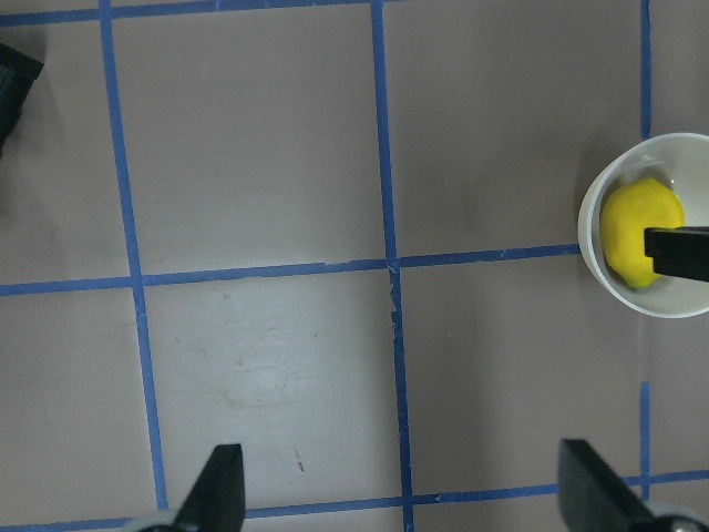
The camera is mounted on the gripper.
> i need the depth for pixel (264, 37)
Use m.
approximately 0.452 m
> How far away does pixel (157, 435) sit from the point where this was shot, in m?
approximately 0.510 m
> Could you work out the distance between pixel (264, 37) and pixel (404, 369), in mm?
approximately 331 mm
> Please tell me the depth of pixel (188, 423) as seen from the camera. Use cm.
approximately 50.9 cm
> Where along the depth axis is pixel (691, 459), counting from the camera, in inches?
approximately 20.9 in
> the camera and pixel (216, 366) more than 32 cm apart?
yes
